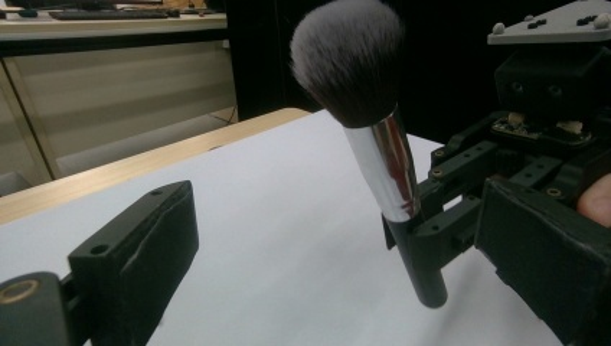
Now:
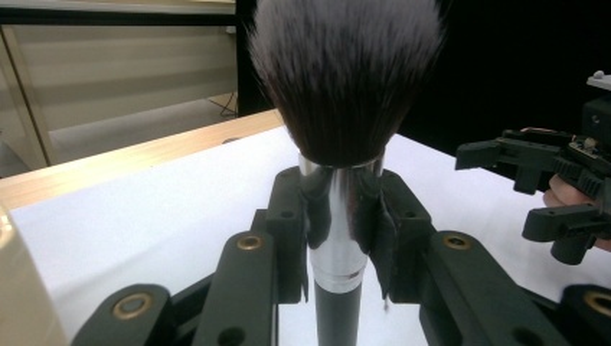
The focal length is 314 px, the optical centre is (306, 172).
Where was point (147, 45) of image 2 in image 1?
[146, 67]
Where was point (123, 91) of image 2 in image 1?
[125, 114]
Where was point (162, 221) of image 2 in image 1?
hidden
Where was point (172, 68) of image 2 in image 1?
[171, 87]
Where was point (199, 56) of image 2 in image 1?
[198, 73]
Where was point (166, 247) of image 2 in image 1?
hidden
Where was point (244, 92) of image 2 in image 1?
[243, 104]
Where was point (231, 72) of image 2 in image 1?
[231, 86]
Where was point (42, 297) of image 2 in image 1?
out of view
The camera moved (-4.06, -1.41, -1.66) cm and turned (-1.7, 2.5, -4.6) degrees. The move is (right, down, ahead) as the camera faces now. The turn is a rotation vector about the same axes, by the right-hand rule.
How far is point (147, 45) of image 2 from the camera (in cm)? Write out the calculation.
In image 1: (146, 67)
Lens distortion: small
Without the rotation = (146, 67) rotated by (1.7, -2.5, 4.6) degrees = (136, 40)
Parallax in x = 136 - 147 = -11 px
Pixels from centre = 136 - 306 = -170 px
Depth = (focal length * move right - pixels from centre * move ahead) / parallax = (314 * (-4.06) - (-170) * (-1.66)) / (-11) = (-1274.84 - 282.2) / (-11) = -1557.04 / (-11) = 141.5 cm
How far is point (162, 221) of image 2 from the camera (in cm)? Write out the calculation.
In image 1: hidden, so can't triangulate
Depth ≈ 31.5 cm
